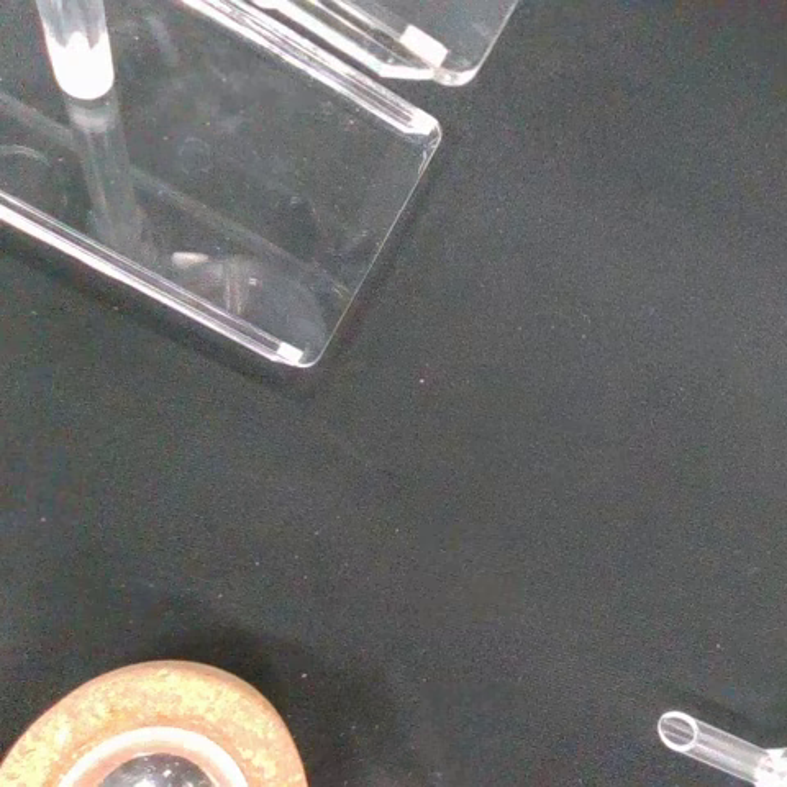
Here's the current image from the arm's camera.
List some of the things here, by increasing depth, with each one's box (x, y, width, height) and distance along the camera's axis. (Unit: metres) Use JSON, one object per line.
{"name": "clear plastic tube", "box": [36, 0, 79, 102], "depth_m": 0.278}
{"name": "clear plastic tray", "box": [0, 0, 439, 367], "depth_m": 0.312}
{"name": "clear plastic tube", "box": [657, 712, 114, 72], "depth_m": 0.327}

